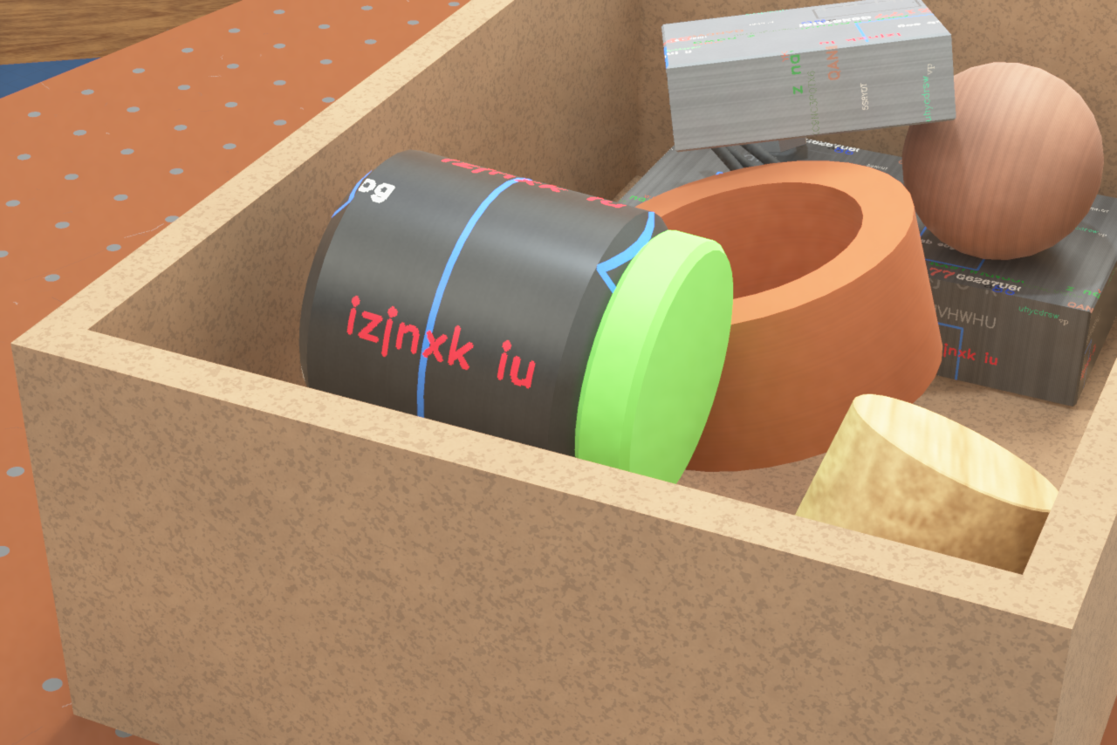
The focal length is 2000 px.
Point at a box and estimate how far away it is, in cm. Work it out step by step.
Position in the image: (807, 72)
Edges: (668, 88), (951, 55)
Size in pixels = √((951 - 668)² + (88 - 55)²) = 285 px
True size ≈ 8.9 cm
Depth = focal length × true size / size in pixels = 2000 × 8.9 / 285 = 62.5 cm
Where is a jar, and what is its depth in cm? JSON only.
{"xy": [519, 313], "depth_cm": 49.4}
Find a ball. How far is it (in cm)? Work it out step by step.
Position in the image: (1005, 163)
Edges: (938, 237), (1071, 88)
Size in pixels = √((1071 - 938)² + (237 - 88)²) = 200 px
True size ≈ 6.5 cm
Depth = focal length × true size / size in pixels = 2000 × 6.5 / 200 = 65.0 cm
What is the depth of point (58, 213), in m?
0.81
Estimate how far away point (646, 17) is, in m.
0.79
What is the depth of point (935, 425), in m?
0.51
